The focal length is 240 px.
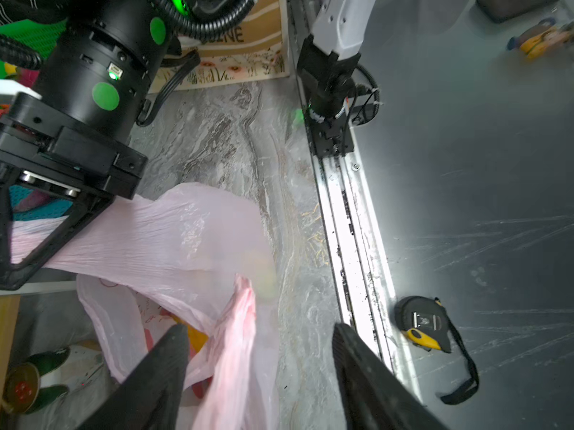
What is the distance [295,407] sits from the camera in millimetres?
379

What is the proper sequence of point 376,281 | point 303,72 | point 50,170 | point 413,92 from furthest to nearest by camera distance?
1. point 413,92
2. point 376,281
3. point 303,72
4. point 50,170

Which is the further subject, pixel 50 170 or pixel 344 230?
pixel 344 230

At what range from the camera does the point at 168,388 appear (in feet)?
0.260

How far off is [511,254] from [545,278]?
50mm

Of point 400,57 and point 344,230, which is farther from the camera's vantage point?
point 400,57

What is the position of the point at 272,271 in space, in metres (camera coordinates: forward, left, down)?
(0.415, 0.028, 0.089)

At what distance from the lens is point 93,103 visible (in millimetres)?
133

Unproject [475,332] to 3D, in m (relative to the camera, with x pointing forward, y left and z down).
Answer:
(0.397, -0.274, 0.161)

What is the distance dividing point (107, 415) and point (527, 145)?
2.079ft

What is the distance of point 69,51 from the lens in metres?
0.126

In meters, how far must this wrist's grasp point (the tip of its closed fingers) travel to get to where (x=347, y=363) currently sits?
0.033

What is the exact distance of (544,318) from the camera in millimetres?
400

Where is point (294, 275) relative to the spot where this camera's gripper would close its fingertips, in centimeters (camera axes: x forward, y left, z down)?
(32.8, -2.1, 5.0)

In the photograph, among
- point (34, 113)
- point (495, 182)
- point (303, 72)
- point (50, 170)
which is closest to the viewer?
point (34, 113)

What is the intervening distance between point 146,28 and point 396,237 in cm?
42.7

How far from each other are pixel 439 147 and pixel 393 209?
14.3 cm

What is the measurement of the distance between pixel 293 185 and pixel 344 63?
0.664 ft

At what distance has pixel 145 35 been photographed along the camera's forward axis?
0.483 feet

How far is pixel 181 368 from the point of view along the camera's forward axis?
90 millimetres

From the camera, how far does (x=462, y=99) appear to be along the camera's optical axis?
0.489m

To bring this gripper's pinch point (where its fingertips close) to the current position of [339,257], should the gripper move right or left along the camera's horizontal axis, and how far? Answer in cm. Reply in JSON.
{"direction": "right", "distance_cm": 10.0}

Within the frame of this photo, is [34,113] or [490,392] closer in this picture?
[34,113]

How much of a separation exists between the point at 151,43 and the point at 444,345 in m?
0.465

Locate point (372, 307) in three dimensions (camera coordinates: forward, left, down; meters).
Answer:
(0.410, -0.134, 0.137)

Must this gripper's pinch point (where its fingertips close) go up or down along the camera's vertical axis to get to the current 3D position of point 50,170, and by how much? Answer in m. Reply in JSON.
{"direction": "up", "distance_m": 0.069}

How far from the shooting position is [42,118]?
102 mm
